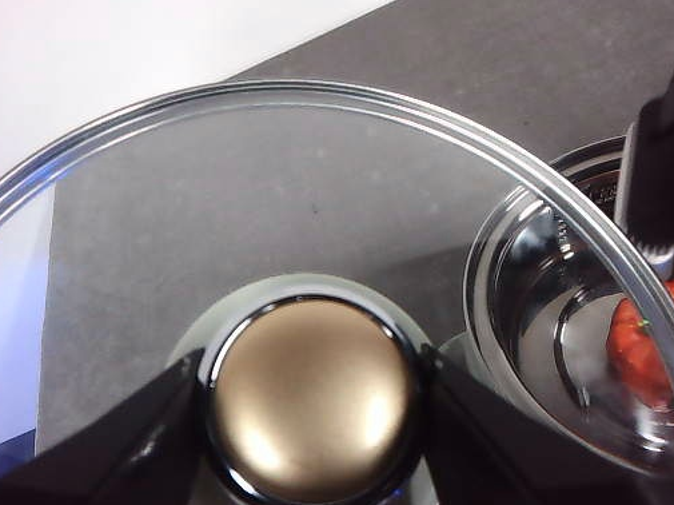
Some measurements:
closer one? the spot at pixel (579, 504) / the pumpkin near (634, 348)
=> the spot at pixel (579, 504)
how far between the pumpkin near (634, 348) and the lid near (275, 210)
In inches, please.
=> 15.8 in
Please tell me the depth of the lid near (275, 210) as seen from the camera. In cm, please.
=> 68.5 cm
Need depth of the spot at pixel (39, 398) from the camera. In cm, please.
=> 64.4 cm
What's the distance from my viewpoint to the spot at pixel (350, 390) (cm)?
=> 10.9 cm
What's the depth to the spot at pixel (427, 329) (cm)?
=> 54.4 cm
